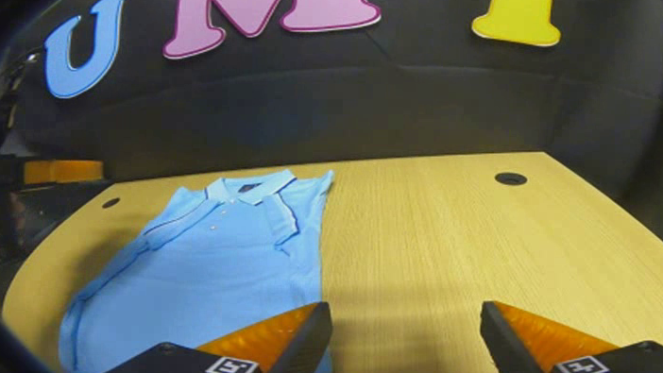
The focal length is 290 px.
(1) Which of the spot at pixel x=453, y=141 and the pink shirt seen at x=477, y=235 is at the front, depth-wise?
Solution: This image doesn't seem to have a pink shirt in it.
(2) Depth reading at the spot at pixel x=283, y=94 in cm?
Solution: 49.7 cm.
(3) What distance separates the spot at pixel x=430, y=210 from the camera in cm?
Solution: 37.7 cm.
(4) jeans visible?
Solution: No.
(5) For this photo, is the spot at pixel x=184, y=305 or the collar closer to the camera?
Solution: The spot at pixel x=184, y=305.
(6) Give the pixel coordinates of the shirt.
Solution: x=205, y=277
